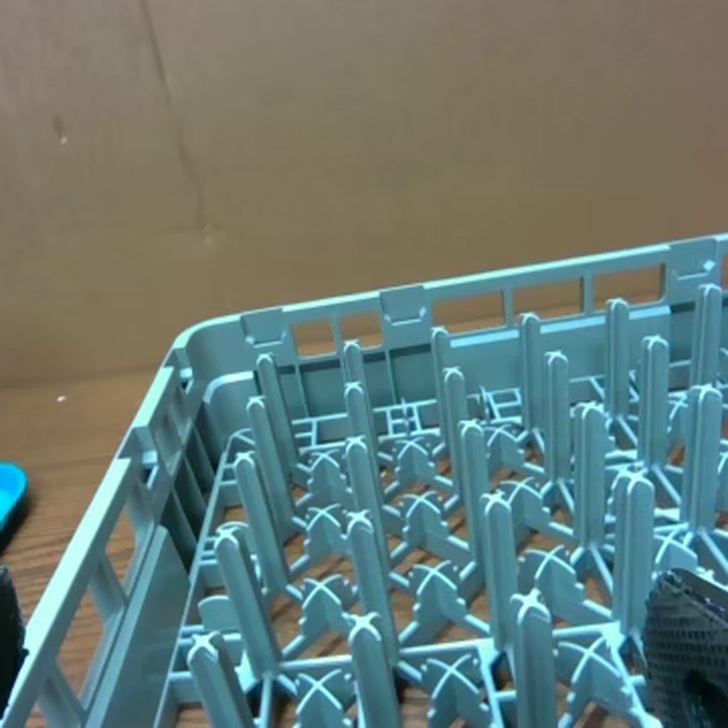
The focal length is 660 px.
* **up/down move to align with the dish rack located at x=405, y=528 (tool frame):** Down by 16.2 centimetres.
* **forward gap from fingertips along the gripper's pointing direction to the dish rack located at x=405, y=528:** 21.8 centimetres.
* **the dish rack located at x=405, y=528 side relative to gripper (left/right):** Right.
